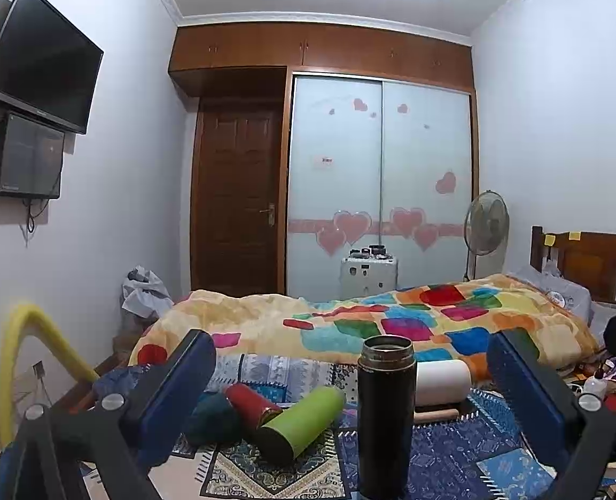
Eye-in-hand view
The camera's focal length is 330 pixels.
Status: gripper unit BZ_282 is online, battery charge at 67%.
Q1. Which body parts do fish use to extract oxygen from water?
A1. Their gills

Q2. Report the depth value at the patchwork cloth at (459,471). [inches] No need to be exact.
A2. Approximately 13 inches

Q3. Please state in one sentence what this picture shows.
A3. The picture shows a bedroom viewed from between two gripper fingers, with several cylindrical objects placed on patterned fabric in front of a colourful bedspread.

Q4. Checking: how far is the red cup at (253,405) from the colourful blanket at (405,317), in inches? No need to be exact.
A4. Approximately 30 inches

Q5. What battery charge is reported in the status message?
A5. The reported battery charge is 67%.

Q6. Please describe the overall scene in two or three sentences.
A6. The scene is a bedroom with a colourful bedspread, a wardrobe with heart-decorated sliding doors, and a brown wooden door. Several cylindrical objects in black, green, red, white and dark teal are in the foreground on patterned fabric. A standing fan is on the right, and dark screens are mounted on the left wall.

Q7. Depth reading at the dark teal cup at (213,418), in inches? No need to be exact.
A7. Approximately 17 inches

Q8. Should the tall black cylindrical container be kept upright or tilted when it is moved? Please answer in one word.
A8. Upright

